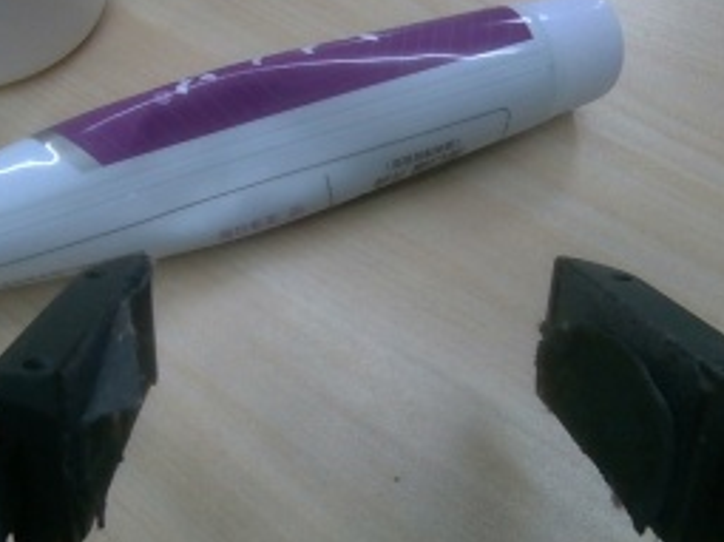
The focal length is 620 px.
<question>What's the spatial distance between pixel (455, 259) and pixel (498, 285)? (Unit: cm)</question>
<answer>About 1.1 centimeters, straight-line.</answer>
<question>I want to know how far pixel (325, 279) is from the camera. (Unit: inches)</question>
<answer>Depth: 5.6 inches.</answer>
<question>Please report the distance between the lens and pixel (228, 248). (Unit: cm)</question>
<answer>Estimated at 14.4 centimeters.</answer>
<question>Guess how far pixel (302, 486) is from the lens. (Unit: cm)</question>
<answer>Roughly 12.1 centimeters from the viewpoint.</answer>
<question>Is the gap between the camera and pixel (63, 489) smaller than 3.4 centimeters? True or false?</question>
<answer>False.</answer>
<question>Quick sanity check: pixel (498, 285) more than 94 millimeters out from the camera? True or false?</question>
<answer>True.</answer>
